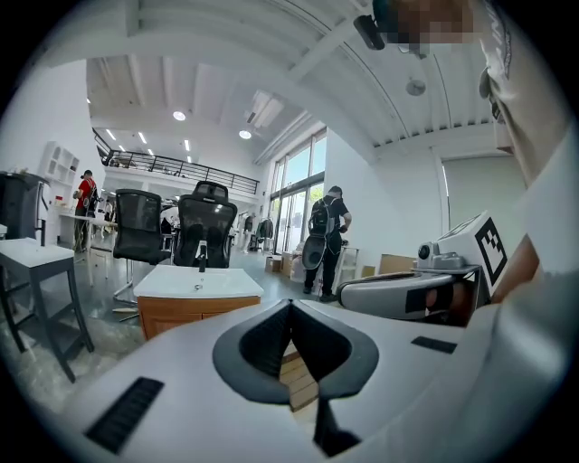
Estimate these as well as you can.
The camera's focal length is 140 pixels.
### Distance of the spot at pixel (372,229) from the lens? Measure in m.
2.15 meters

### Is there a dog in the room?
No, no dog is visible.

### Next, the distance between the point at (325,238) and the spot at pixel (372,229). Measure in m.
1.15 meters

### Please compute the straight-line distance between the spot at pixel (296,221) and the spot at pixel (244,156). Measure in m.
4.11 meters

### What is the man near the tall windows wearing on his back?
A black backpack.

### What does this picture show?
A fisheye view from a gripper in a bright, white high-ceilinged room with black office chairs, a small white-topped cabinet, a grey stool, tall windows and a few people.

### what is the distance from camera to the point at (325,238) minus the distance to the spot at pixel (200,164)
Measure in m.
-3.31 meters

